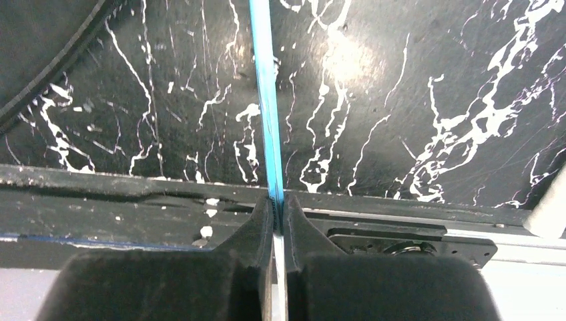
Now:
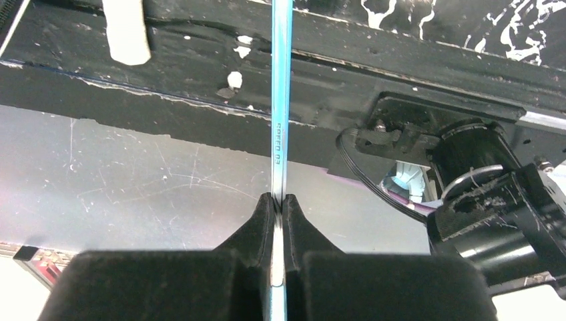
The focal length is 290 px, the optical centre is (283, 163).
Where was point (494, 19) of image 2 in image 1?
[401, 180]
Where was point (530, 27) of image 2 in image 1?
[428, 183]
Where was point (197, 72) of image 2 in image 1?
[174, 229]
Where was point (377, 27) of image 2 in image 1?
[315, 191]
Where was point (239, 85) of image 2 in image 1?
[210, 234]
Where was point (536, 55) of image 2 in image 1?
[440, 197]
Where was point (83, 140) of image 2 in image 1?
hidden
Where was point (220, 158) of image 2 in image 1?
hidden
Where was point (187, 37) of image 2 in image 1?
[163, 207]
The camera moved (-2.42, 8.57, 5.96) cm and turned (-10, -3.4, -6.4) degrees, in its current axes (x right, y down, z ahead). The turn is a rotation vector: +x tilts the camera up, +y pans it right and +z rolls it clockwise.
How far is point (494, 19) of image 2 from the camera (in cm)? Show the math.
Match in image 1: (401, 180)
Lens distortion: small
With the camera's turn undone = (401, 180) rotated by (10, 3.4, 6.4) degrees = (422, 144)
Parallax in y = 144 - 19 = 125 px
Pixels from centre = 144 - 163 = -19 px
Depth = (focal length * move down - pixels from centre * move ahead) / parallax = (290 * 8.57 - (-19) * 5.96) / 125 = (2485.3 - (-113.24)) / 125 = 2598.54 / 125 = 20.8 cm
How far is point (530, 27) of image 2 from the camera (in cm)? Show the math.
Match in image 1: (428, 183)
Lens distortion: small
With the camera's turn undone = (428, 183) rotated by (10, 3.4, 6.4) degrees = (450, 150)
Parallax in y = 150 - 27 = 123 px
Pixels from centre = 150 - 163 = -13 px
Depth = (focal length * move down - pixels from centre * move ahead) / parallax = (290 * 8.57 - (-13) * 5.96) / 123 = (2485.3 - (-77.48)) / 123 = 2562.78 / 123 = 20.8 cm
